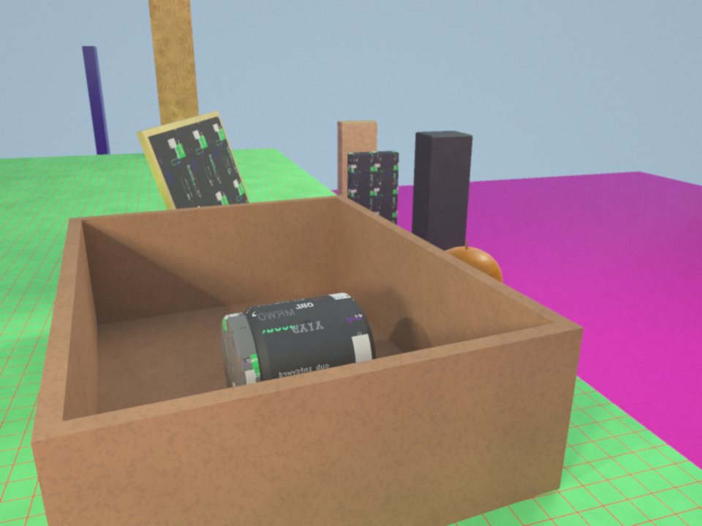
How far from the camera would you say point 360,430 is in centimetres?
31.3

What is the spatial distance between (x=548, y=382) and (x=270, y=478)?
0.177 meters

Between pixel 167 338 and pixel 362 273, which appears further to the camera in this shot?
pixel 362 273

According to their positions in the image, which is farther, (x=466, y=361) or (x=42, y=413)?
(x=466, y=361)

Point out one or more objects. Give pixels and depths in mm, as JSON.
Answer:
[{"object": "jar", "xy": [295, 338], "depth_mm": 420}]

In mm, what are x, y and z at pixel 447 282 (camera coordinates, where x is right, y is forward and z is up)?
(79, 476, -16)

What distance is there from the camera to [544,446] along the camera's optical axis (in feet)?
1.228

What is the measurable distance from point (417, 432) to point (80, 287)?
0.300 m

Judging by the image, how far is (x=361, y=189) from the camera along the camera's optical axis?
2090mm

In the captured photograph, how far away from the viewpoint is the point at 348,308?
1.466ft

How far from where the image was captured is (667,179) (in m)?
5.633

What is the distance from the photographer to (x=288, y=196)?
124.3 centimetres

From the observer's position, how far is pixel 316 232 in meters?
0.693

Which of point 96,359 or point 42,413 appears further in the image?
point 96,359

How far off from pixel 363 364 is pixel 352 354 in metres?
0.120

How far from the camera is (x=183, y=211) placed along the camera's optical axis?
62.6cm

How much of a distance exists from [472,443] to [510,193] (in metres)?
4.890

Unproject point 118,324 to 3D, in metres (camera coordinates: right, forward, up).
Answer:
(-0.252, 0.630, -0.066)
